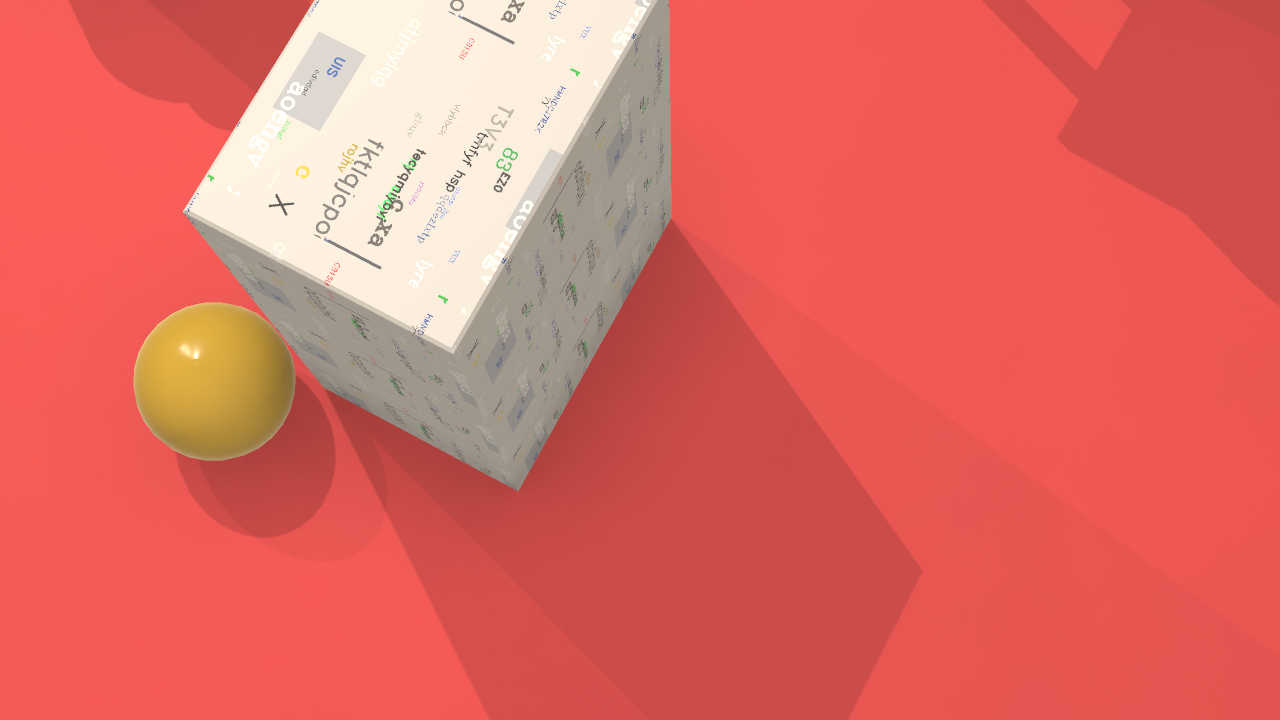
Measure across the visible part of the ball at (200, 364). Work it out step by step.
Real size ≈ 4.2 cm
Edge pixels: (164, 319), (263, 443)
Size in pixels = sqrt((263 - 164)^2 + (443 - 319)^2) = 159 px
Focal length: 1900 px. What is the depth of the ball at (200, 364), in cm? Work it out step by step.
Distance from the camera = focal length * real size / size in pixels = 1900 * 4.2 / 159 = 50.2 cm
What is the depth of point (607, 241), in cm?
46.8
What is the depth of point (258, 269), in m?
0.40
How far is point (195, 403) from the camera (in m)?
0.49
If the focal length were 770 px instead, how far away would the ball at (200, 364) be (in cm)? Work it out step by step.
Distance from the camera = focal length * real size / size in pixels = 770 * 4.2 / 159 = 20.3 cm
